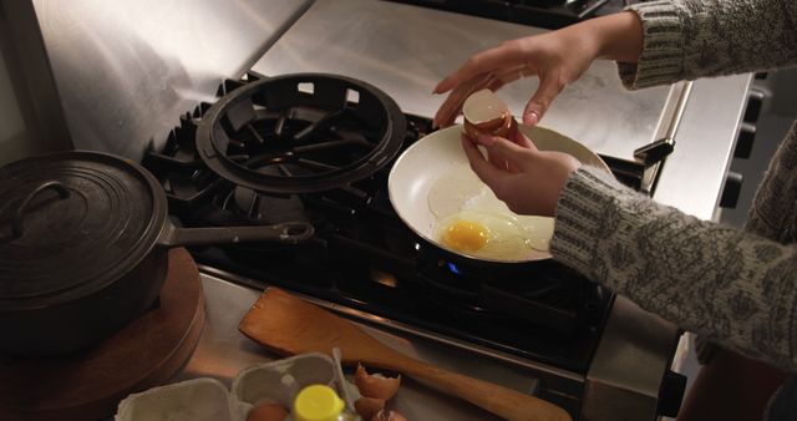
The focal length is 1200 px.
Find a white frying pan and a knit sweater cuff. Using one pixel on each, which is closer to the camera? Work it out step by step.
White frying pan: pixel (460, 189), depth ~ 128.5 cm
Knit sweater cuff: pixel (583, 218), depth ~ 103.0 cm
Compare the depths: 103.0 < 128.5
Closer: knit sweater cuff
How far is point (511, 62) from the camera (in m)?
1.212
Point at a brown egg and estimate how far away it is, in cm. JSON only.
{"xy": [487, 115], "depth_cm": 117.0}
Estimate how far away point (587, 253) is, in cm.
102.7
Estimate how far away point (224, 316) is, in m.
1.139
